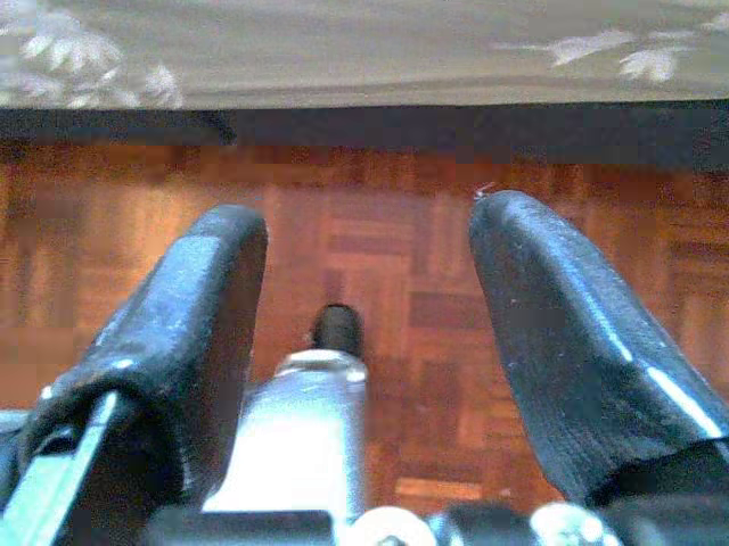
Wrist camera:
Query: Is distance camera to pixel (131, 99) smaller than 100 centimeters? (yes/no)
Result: yes
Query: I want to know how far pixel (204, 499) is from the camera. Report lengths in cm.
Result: Relative to the camera, pixel (204, 499) sits at a depth of 6.8 centimeters.
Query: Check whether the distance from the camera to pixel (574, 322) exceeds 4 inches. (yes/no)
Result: no
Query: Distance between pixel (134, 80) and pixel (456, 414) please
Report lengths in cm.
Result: From pixel (134, 80) to pixel (456, 414) it is 59.5 centimeters.
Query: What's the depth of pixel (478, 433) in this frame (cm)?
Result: Pixel (478, 433) has a depth from the camera of 68.2 centimeters.
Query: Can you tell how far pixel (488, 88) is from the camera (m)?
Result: Pixel (488, 88) appears at a camera distance of 0.414 meters.
